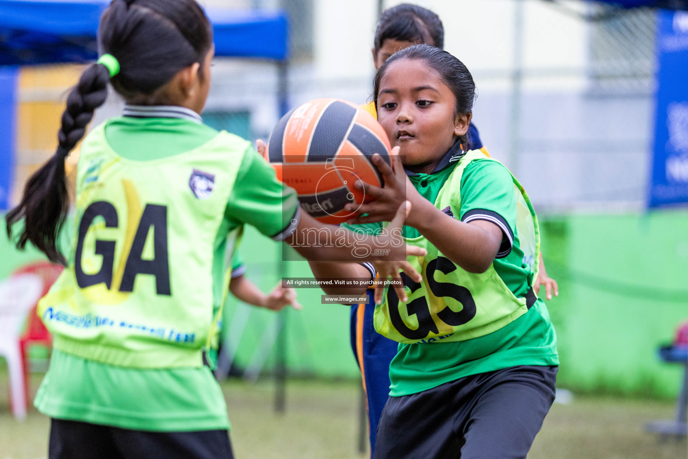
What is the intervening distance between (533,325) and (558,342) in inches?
349

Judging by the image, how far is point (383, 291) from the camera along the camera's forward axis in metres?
4.22

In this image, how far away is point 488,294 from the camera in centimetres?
429

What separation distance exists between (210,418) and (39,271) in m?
10.1

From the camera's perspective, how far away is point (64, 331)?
333cm

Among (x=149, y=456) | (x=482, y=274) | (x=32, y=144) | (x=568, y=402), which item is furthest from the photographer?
(x=32, y=144)

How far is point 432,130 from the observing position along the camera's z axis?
428 centimetres

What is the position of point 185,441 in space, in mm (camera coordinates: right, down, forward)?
(-356, 477, 3189)

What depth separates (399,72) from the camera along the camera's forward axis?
4.29m

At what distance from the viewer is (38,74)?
65.3ft

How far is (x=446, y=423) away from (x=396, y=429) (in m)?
0.27

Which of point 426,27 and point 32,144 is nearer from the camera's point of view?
point 426,27

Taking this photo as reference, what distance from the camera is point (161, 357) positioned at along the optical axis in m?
3.19

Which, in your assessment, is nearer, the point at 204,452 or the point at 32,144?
the point at 204,452

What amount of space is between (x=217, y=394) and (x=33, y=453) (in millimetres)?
6092

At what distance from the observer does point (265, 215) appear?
3.44m

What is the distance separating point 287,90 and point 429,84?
9656 mm

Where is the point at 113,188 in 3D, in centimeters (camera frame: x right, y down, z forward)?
(-54, -10, 335)

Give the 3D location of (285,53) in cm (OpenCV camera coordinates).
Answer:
(-48, -143, 1152)

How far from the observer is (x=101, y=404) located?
10.5 ft

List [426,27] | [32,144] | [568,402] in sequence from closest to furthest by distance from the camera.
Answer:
[426,27]
[568,402]
[32,144]

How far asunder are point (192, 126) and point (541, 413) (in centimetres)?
137

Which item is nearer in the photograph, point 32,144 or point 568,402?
point 568,402
